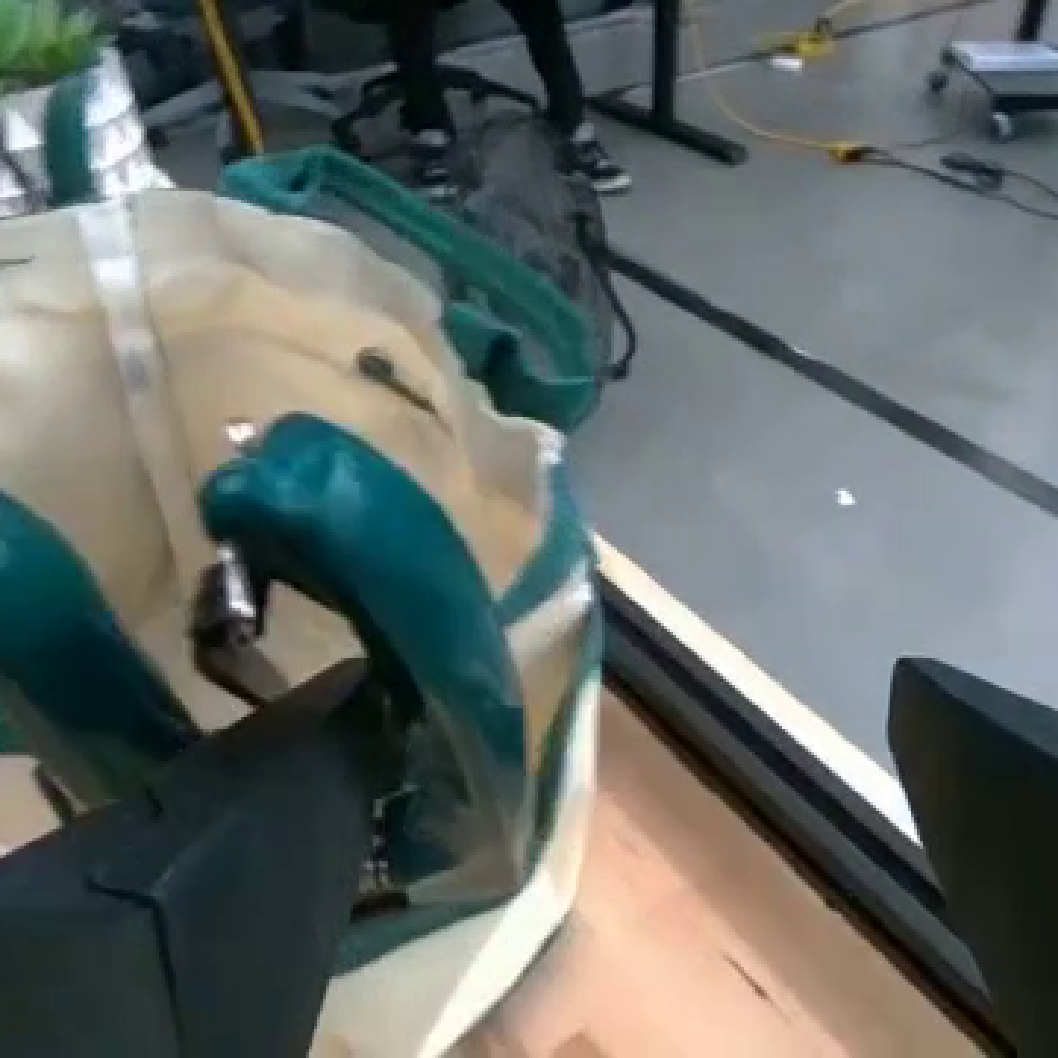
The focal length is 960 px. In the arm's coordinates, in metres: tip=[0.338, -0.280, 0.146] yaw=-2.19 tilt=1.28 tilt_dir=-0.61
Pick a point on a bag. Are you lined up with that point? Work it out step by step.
Bag: at (1, 383)
Going straight down, the gripper lands: below the image
Gap right in the image: about -0.156 m
Gap up in the image: about 0.142 m
Image right, in the arm's axes = (cos(yaw), sin(yaw)) = (cos(-2.19), sin(-2.19)) = (-0.580, -0.814)
Image up, in the arm's axes = (-sin(yaw), cos(yaw)) = (0.814, -0.580)
Move = gap right * image right + gap up * image up = -0.156 * (-0.580, -0.814) + 0.142 * (0.814, -0.580) = (0.206, 0.045) m
Target = tip + move = (0.338, -0.280) + (0.206, 0.045) = (0.544, -0.235) m
Distance to move = sqrt(0.206^2 + 0.045^2) = 0.211 m
Lined up (within 0.02 m)? 0.211 >= 0.02, so no
